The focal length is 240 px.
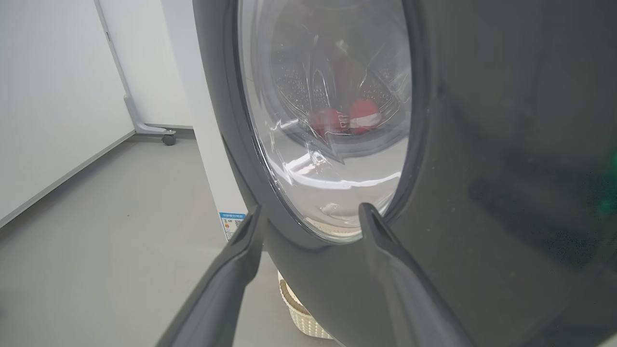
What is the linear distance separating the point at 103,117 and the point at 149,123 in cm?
18.0

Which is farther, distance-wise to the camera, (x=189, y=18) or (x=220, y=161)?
(x=220, y=161)

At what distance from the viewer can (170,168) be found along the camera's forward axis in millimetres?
919

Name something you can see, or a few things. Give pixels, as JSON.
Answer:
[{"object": "door", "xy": [482, 192]}]

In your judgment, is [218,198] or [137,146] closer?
[218,198]

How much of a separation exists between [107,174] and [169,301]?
662 mm

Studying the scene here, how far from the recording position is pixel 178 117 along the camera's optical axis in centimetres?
100.5

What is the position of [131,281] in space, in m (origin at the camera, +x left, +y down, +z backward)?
(0.410, 0.255, -0.536)

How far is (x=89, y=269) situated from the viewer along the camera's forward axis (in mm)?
556

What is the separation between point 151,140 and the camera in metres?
1.112

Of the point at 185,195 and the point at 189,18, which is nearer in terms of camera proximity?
the point at 189,18

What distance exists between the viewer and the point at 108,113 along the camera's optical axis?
0.888 metres

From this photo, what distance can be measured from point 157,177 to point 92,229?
26.6 centimetres

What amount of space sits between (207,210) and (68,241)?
0.374m

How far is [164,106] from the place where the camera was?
97.9cm

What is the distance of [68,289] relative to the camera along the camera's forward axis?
0.509 meters

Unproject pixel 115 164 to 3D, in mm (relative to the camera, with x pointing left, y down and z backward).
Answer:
(785, -29, -944)

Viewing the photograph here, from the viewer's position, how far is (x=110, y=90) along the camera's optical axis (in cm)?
88.0
